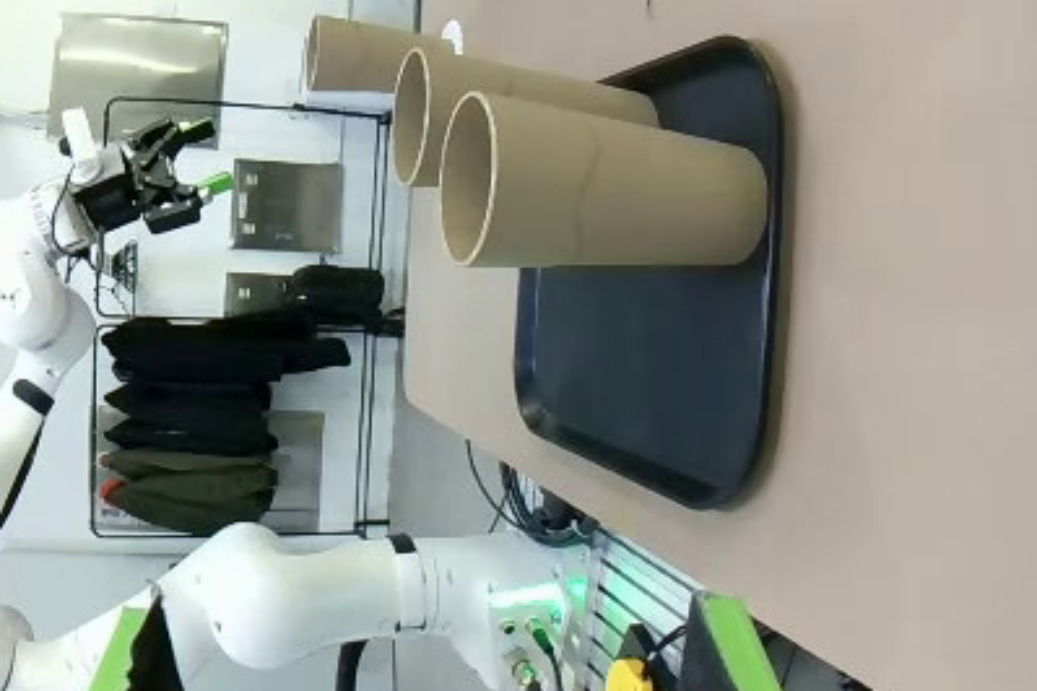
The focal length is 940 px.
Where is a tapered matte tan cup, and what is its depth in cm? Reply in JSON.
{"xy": [547, 185], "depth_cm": 42.0}
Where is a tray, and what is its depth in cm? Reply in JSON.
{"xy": [640, 362], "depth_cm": 60.2}
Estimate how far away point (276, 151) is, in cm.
420.8
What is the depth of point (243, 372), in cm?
394.9
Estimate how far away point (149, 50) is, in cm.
396.6
